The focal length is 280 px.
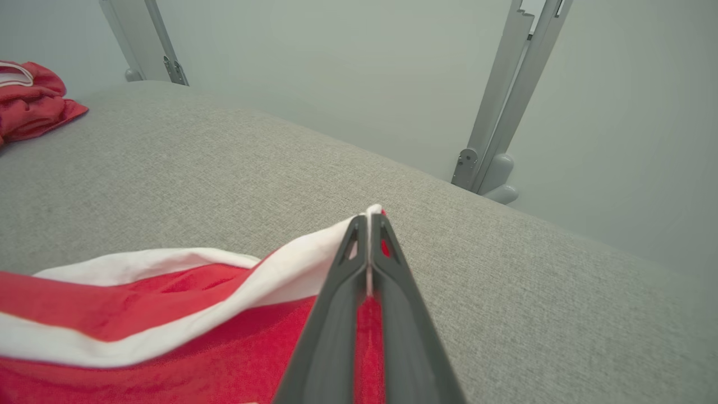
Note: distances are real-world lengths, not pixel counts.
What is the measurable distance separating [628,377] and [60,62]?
1077 mm

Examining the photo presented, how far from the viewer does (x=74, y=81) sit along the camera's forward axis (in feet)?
2.155

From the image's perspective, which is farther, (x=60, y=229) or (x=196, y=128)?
(x=196, y=128)

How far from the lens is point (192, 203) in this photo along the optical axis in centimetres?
22.2

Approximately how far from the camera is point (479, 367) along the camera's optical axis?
0.460 feet

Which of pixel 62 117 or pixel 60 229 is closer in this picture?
pixel 60 229

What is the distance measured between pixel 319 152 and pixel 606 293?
0.256 meters

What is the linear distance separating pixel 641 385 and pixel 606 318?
0.037 meters

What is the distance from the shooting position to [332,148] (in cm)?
29.3

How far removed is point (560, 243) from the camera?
0.702 ft

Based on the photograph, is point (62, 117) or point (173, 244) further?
point (62, 117)

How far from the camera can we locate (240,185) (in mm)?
240

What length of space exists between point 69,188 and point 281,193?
191 mm

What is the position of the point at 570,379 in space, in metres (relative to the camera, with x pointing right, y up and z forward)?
(0.110, -0.092, 0.137)

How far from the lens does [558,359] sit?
5.66 inches

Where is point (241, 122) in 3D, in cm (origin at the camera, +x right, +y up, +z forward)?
(-13.7, 9.2, 32.5)

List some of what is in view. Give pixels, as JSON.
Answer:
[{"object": "white hem", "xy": [291, 264]}]

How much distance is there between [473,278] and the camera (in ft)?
0.587
